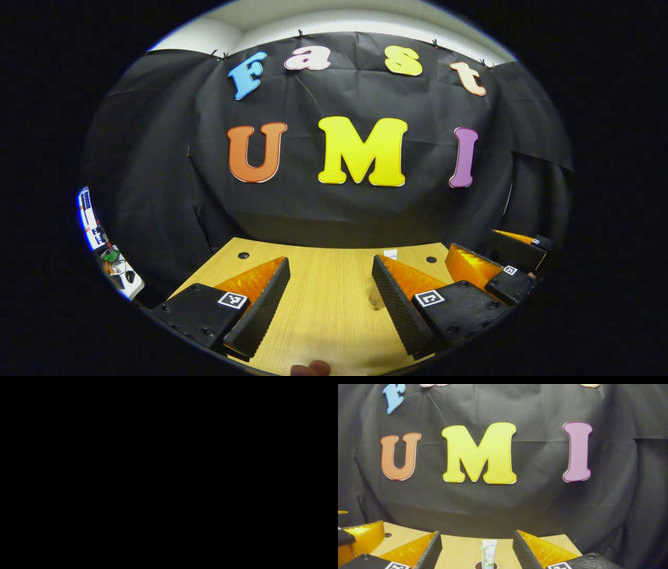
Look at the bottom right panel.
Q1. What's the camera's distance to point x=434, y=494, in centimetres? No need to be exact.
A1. 65 cm

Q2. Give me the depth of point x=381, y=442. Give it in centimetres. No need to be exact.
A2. 64 cm

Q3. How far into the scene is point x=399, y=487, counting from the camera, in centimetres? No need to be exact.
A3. 64 cm

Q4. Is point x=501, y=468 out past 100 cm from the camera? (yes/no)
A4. No

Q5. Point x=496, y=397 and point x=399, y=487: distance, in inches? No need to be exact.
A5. 29 in

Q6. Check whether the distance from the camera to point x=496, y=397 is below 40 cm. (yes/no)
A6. No

